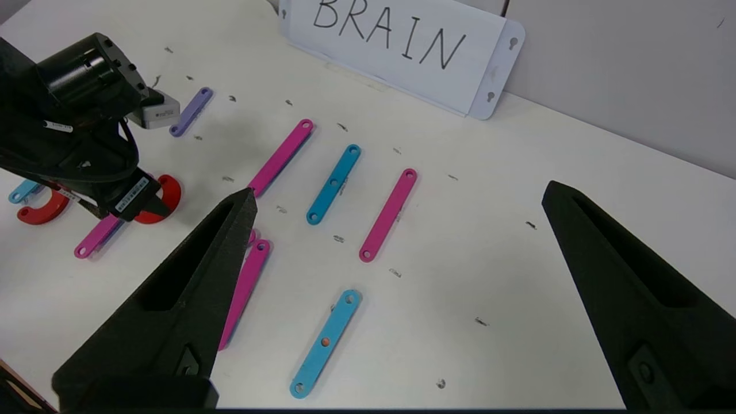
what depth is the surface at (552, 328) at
0.385 metres

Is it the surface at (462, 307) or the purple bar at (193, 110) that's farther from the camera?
The purple bar at (193, 110)

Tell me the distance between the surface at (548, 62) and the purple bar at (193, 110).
0.468 metres

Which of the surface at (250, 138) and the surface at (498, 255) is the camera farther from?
The surface at (250, 138)

